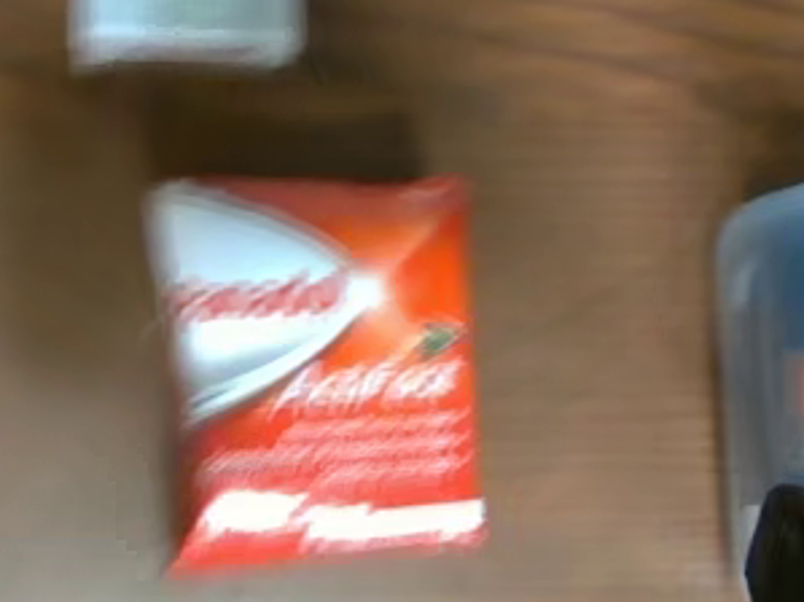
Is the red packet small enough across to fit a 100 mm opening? Yes.
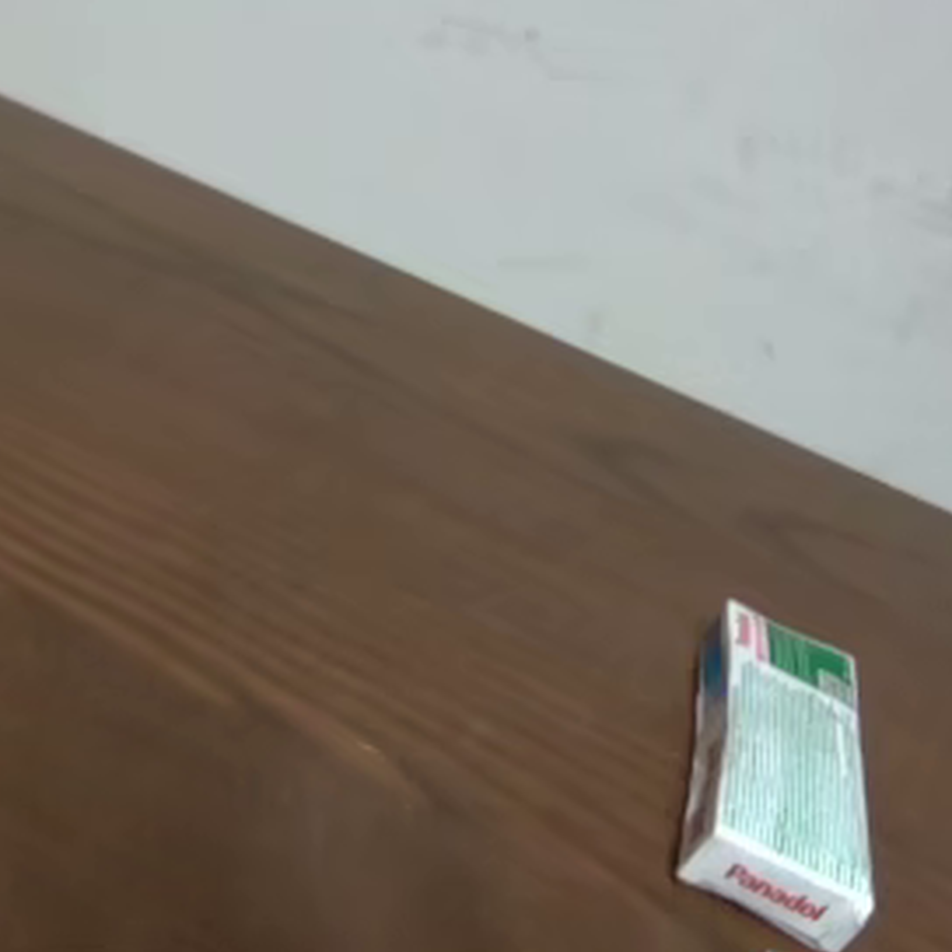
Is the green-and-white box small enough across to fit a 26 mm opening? No.
